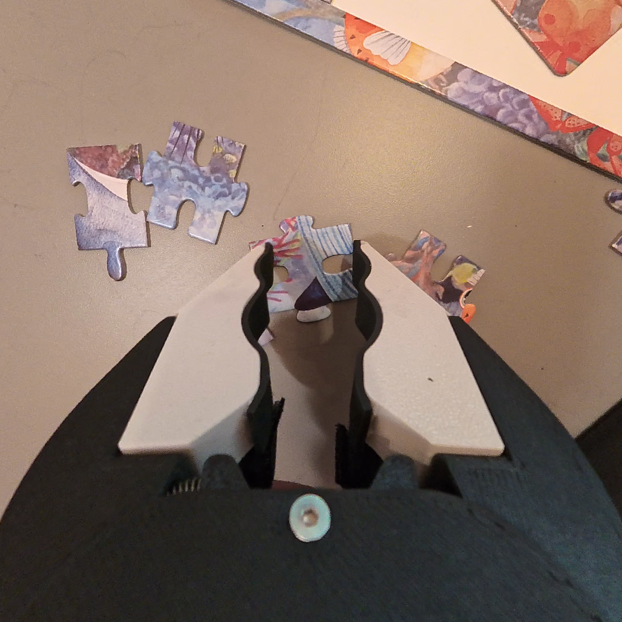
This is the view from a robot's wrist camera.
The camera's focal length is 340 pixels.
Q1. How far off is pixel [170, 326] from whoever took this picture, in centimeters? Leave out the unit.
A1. 9.1

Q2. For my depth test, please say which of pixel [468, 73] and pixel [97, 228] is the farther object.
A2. pixel [97, 228]

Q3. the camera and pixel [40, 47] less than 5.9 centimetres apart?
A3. No

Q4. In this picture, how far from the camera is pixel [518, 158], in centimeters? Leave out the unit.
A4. 14.0

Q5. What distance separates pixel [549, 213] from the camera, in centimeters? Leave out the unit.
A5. 14.4

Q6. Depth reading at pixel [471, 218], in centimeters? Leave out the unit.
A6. 14.6

